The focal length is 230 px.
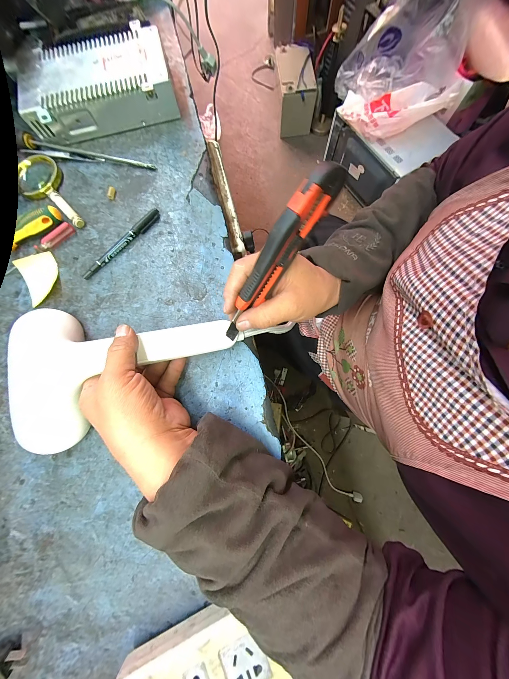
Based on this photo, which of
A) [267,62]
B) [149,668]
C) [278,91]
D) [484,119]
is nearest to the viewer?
[149,668]

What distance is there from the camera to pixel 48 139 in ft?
1.189

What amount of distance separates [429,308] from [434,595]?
0.674 ft

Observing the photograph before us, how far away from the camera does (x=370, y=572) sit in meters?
0.198

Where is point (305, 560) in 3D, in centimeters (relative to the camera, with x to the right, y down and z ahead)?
(3.9, 17.0, 18.0)

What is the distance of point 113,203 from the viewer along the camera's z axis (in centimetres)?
34.9

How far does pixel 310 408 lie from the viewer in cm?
106.1

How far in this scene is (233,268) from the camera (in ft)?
0.750

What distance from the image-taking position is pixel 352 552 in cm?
19.8

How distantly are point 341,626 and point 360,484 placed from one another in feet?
3.235

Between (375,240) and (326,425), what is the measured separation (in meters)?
0.929

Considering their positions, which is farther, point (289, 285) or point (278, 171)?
point (278, 171)

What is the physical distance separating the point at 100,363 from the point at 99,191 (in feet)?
0.918

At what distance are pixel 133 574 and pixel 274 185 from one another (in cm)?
159.6

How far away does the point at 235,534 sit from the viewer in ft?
0.575

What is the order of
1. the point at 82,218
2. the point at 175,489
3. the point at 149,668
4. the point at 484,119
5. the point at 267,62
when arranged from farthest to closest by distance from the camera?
the point at 267,62 > the point at 484,119 > the point at 82,218 > the point at 149,668 > the point at 175,489

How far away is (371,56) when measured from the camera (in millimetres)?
996

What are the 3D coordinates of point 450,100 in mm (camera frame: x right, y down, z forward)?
(711, -868, 854)

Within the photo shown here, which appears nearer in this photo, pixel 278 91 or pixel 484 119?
pixel 484 119

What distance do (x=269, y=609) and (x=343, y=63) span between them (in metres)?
1.807

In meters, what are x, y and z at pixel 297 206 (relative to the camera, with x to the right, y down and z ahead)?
(0.034, -0.104, 0.184)

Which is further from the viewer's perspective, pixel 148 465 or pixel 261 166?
pixel 261 166

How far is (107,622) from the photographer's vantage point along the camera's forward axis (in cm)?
24.4
